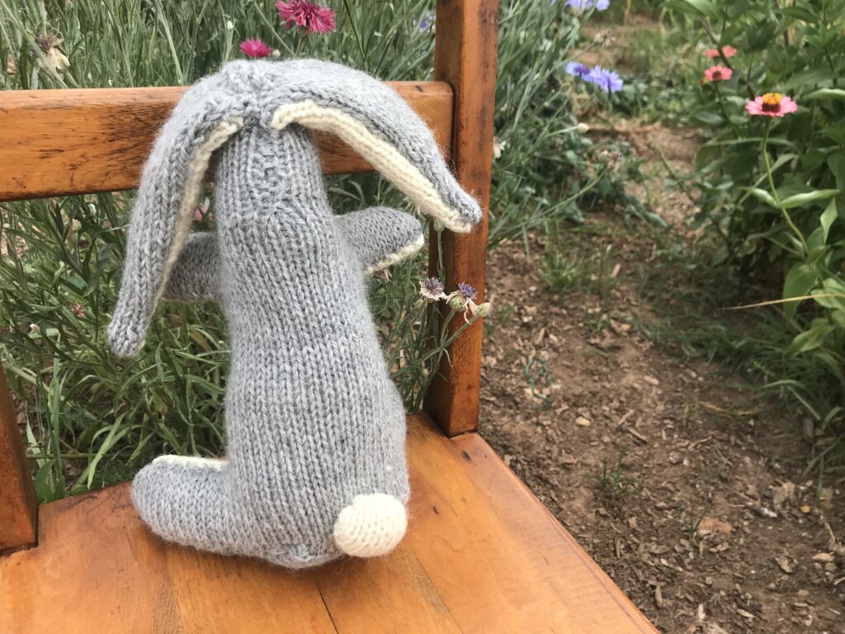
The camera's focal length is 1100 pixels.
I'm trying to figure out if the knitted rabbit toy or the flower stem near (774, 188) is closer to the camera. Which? The knitted rabbit toy
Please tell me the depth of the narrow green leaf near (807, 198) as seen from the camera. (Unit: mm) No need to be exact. 1181 mm
